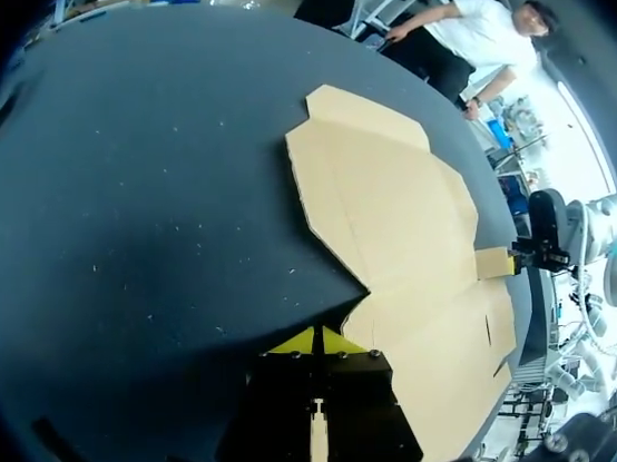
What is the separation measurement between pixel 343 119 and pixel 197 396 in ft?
0.736

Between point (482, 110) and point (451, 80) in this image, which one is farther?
point (482, 110)

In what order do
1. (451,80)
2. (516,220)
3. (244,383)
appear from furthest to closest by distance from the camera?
(516,220) > (451,80) > (244,383)

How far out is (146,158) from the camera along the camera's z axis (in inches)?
4.06

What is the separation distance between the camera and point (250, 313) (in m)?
0.104

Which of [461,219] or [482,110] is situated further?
[482,110]

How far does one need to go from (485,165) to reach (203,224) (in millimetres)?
654

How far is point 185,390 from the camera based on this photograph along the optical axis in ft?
0.248

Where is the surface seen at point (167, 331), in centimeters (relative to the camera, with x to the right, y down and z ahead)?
(-6.3, 4.3, 8.3)

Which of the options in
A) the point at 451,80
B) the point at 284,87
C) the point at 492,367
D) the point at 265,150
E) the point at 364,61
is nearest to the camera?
the point at 265,150

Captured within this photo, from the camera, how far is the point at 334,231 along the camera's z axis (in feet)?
0.467

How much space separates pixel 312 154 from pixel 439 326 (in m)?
0.172

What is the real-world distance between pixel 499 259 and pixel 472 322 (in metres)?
0.084

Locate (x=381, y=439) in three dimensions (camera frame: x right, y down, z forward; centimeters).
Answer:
(1.9, 5.5, 4.2)

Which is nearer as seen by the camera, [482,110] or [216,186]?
[216,186]

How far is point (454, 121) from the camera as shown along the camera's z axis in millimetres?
453

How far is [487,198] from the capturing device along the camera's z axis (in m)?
0.365

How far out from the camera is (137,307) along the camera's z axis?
0.261ft

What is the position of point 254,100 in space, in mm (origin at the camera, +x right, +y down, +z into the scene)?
(-41, -98, 154)

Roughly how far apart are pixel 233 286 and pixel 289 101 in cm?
14.8

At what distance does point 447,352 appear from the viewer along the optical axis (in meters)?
0.161

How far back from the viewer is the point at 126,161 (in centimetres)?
9.6

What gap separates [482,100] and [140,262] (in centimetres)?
145.1
